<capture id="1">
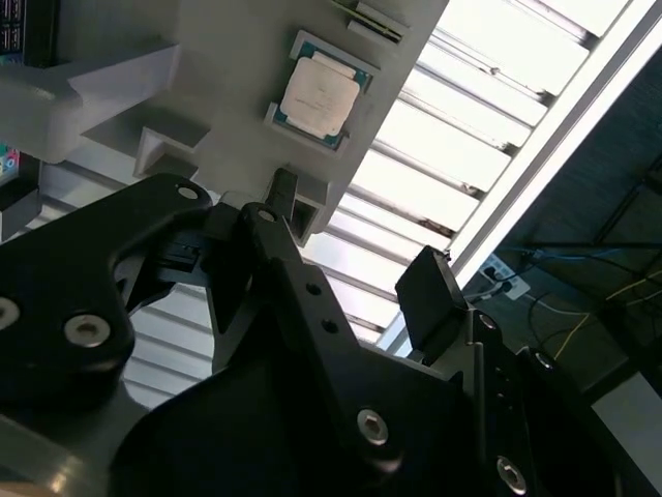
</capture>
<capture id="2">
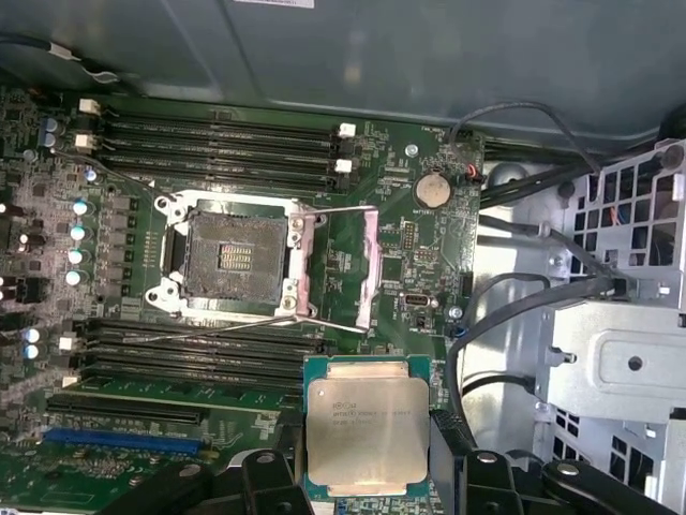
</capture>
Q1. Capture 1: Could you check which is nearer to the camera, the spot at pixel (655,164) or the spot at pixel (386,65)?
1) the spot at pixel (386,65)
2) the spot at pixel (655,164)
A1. 1) the spot at pixel (386,65)

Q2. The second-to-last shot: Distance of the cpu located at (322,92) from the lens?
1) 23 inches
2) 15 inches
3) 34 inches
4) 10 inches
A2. 4) 10 inches

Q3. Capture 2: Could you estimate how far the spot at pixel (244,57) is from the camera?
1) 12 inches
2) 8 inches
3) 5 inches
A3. 2) 8 inches

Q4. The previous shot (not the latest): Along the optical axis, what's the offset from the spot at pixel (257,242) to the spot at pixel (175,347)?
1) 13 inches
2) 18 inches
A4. 1) 13 inches

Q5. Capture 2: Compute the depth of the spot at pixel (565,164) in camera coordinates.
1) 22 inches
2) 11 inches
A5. 2) 11 inches

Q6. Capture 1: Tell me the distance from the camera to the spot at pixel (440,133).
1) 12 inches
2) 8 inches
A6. 1) 12 inches

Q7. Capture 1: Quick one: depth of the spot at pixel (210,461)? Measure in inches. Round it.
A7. 2 inches

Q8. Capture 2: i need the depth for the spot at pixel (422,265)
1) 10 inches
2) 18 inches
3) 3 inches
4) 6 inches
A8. 1) 10 inches

